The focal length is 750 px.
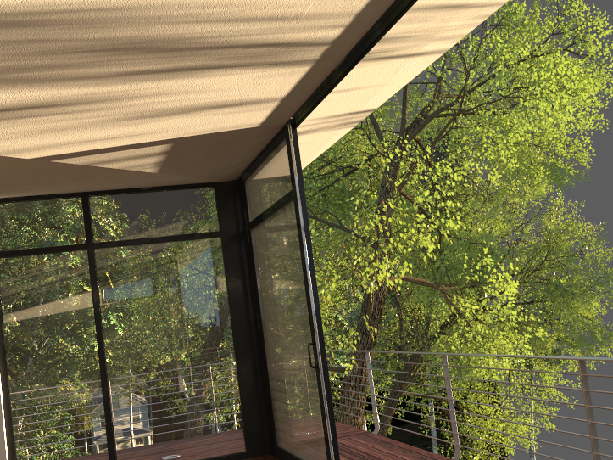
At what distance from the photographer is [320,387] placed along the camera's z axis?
4952 mm

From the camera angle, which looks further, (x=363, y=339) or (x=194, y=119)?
(x=363, y=339)

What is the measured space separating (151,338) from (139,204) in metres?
1.18

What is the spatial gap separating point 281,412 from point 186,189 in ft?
7.07

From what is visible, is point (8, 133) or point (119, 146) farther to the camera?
point (119, 146)

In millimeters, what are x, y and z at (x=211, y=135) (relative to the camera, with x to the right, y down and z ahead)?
(-612, -609, 4858)

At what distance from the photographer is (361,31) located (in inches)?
141

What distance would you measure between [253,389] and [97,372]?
4.46 feet

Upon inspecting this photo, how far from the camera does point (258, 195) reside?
20.3 ft

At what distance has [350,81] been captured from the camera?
4.50 metres

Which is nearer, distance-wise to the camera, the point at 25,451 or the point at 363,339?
the point at 25,451

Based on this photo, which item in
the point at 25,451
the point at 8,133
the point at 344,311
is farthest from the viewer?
the point at 344,311

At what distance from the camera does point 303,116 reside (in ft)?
16.4

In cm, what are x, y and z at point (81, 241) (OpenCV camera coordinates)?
(-193, 10, 647)

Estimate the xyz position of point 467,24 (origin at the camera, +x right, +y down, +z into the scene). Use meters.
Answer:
(0.87, -1.10, 4.04)

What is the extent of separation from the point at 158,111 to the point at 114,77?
71 centimetres

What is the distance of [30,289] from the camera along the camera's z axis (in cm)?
630

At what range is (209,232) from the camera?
679 cm

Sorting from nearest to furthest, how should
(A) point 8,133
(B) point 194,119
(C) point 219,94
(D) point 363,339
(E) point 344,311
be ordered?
(A) point 8,133, (C) point 219,94, (B) point 194,119, (D) point 363,339, (E) point 344,311

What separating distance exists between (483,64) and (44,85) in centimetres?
780

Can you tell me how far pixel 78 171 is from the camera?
4959mm

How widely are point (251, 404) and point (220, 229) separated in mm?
1594

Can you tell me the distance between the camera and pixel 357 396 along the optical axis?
32.3ft
